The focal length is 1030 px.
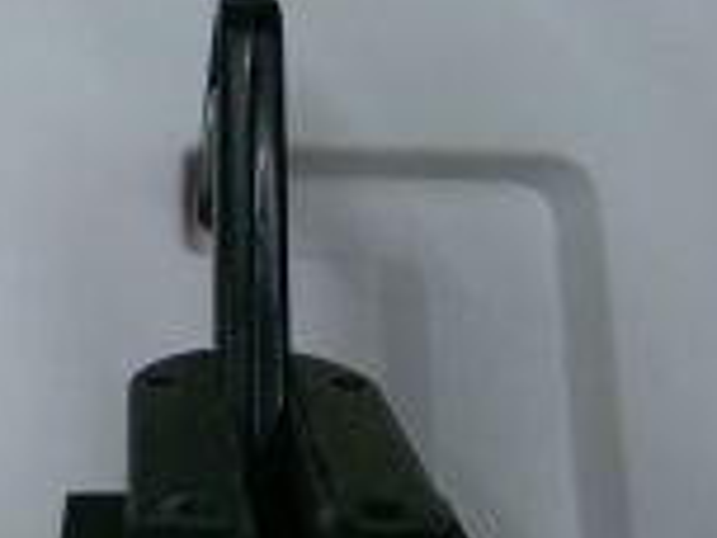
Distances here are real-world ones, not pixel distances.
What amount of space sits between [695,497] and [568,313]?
0.029m

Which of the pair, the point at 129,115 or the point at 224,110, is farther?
the point at 129,115

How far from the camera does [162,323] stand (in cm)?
13.0

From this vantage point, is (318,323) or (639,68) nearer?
(318,323)

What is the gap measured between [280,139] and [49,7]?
62mm

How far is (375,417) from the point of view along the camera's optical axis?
9.4 centimetres

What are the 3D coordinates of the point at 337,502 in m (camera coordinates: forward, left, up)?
(0.078, 0.002, -0.018)

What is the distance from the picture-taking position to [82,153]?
13.8 cm

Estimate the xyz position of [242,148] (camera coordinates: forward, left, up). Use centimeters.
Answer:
(10.4, 1.2, 1.2)

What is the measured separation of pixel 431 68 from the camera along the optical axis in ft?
0.524

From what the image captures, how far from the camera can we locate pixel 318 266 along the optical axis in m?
0.147

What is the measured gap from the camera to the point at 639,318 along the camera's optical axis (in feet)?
0.492

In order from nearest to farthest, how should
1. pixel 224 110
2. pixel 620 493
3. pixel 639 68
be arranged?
1. pixel 224 110
2. pixel 620 493
3. pixel 639 68

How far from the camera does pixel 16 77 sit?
14.1 cm

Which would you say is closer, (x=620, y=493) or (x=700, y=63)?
(x=620, y=493)

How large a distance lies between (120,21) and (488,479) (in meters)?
0.083

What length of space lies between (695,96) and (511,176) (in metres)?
0.032

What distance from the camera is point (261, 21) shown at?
10.8 cm

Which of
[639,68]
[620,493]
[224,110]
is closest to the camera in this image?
[224,110]

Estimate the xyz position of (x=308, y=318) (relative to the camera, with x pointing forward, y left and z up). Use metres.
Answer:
(0.143, 0.007, -0.007)

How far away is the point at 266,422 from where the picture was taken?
95mm

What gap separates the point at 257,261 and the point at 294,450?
0.066 feet

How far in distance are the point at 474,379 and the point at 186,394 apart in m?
0.059
